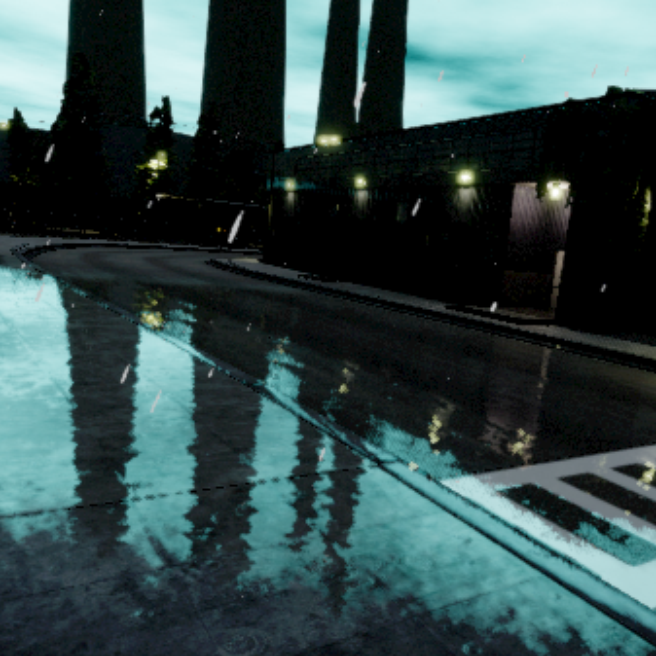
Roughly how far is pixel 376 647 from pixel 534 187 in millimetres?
23799

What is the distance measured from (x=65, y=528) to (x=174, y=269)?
32.7m

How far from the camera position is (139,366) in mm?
10668

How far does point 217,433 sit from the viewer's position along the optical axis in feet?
24.6

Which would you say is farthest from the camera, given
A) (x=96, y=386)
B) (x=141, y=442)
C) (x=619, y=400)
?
(x=619, y=400)

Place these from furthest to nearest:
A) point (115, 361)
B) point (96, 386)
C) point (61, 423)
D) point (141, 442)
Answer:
point (115, 361), point (96, 386), point (61, 423), point (141, 442)

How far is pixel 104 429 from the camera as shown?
7404 mm

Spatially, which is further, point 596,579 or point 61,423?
point 61,423

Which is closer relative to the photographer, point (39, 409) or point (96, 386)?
point (39, 409)

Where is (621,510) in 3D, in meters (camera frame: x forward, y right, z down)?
(6.50, 3.29, 2.05)

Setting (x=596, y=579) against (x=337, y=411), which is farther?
(x=337, y=411)

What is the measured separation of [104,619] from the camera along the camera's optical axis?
12.7ft

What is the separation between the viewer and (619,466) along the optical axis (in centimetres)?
799

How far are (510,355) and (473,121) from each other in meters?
14.0

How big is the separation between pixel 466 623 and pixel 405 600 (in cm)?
45

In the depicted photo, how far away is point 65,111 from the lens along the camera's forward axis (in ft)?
264

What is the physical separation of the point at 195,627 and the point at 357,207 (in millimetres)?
32873

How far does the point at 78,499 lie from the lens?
552 cm

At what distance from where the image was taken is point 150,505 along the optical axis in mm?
5492

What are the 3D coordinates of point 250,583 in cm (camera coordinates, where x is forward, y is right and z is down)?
(432, -53, 179)

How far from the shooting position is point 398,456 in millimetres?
7631

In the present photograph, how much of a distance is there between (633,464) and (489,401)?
3.25 m

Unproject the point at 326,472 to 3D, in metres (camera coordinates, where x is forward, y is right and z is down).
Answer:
(6.45, 0.00, 1.52)
